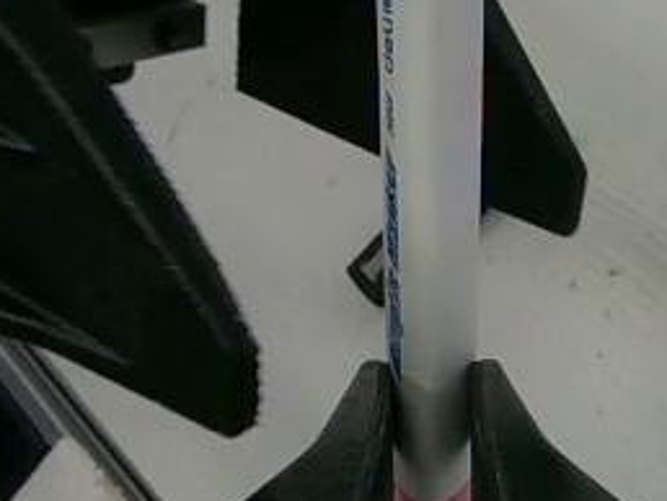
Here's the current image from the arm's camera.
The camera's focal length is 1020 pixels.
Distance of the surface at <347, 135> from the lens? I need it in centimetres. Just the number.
20.2
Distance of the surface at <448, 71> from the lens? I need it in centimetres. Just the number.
11.8
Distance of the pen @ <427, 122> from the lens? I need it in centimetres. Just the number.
12.1
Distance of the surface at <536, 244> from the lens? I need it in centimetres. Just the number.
39.3
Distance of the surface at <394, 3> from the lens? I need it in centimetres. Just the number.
11.7
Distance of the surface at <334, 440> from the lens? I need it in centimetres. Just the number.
11.1
